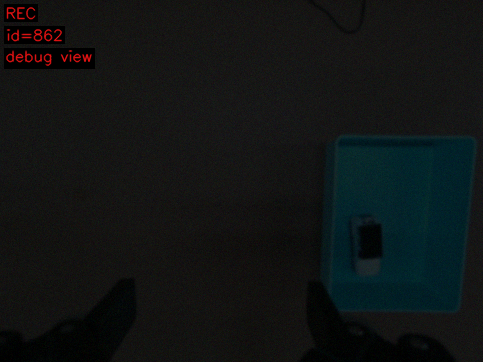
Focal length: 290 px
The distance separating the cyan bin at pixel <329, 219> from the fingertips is 420 millimetres.
